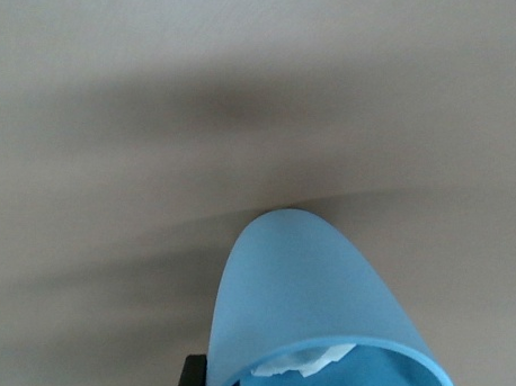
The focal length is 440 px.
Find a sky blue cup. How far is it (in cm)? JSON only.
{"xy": [299, 290], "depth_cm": 13.7}
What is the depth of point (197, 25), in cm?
18.5
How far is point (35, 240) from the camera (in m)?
0.224
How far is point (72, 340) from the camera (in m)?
0.250
